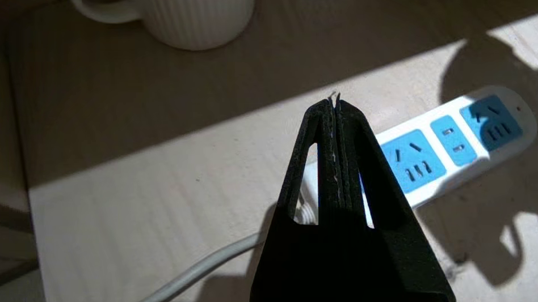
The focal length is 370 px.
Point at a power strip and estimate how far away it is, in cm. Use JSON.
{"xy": [447, 145], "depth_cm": 27.7}
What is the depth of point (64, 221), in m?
0.24
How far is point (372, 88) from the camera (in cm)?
30.4
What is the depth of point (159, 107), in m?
0.28
